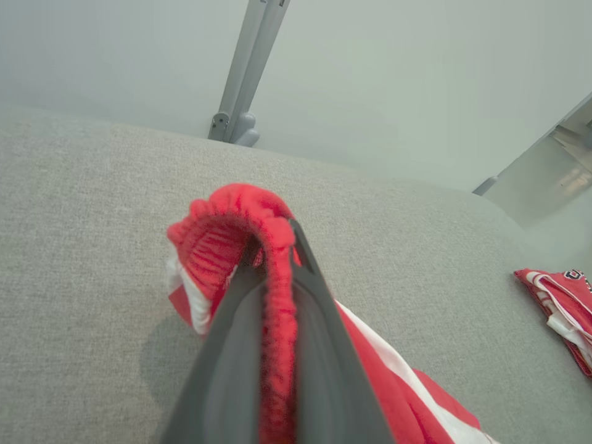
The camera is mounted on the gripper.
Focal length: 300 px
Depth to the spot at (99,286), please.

7.5 inches

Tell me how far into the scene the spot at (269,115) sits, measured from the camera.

27.5 inches

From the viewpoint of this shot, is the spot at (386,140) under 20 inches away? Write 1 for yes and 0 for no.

0

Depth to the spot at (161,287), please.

8.2 inches

